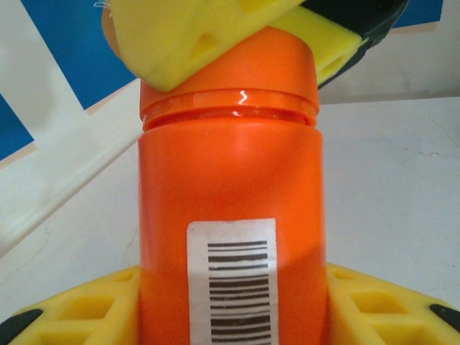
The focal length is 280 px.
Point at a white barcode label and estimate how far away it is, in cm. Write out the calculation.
Location: (232, 254)
Opposite edges: (189, 284), (276, 281)
Apparent span = √((276 − 189)² + (284 − 281)²) = 87 px
Real span ≈ 1.9 cm
Distance = focal length × real span / apparent span = 280 × 1.9 / 87 = 6.1 cm
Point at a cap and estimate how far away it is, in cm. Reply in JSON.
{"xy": [267, 71], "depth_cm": 6.2}
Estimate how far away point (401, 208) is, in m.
0.346
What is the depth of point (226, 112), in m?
0.062
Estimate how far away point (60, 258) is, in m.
0.431
